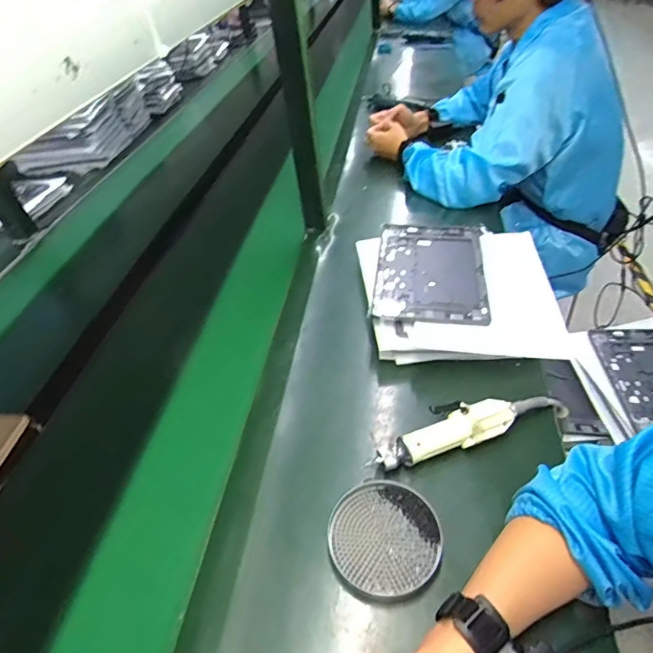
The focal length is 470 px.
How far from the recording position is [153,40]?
37.9cm

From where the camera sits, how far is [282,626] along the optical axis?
46.7 centimetres

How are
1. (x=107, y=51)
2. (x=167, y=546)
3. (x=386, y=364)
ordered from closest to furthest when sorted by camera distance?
(x=107, y=51) → (x=167, y=546) → (x=386, y=364)

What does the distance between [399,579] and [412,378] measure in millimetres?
270

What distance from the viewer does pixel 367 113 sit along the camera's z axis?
1370mm

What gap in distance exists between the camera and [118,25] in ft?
1.10

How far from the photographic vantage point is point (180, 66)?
6.020 feet

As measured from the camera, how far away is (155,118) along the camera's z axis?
1.64 meters

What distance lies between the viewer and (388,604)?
43.8 cm

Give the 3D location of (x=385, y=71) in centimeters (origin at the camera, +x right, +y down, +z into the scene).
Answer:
(24.4, -105.1, 192.4)

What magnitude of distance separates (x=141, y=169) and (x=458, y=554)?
5.275ft

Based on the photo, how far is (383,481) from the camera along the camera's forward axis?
51.6 cm

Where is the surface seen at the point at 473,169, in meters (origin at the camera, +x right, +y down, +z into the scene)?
(0.285, -0.304, 0.904)

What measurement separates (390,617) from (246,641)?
0.468 feet

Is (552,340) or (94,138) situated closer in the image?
(552,340)

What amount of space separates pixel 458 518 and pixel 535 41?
2.845ft

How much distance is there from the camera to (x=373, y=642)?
1.373 ft

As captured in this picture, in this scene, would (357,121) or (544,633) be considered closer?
(544,633)

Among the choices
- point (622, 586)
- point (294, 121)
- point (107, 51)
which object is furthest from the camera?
point (294, 121)

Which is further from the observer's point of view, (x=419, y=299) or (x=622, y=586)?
(x=419, y=299)

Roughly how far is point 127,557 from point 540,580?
414mm

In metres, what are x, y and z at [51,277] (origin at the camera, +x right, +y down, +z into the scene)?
(-0.631, -0.112, 1.072)

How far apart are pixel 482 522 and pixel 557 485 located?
0.326ft
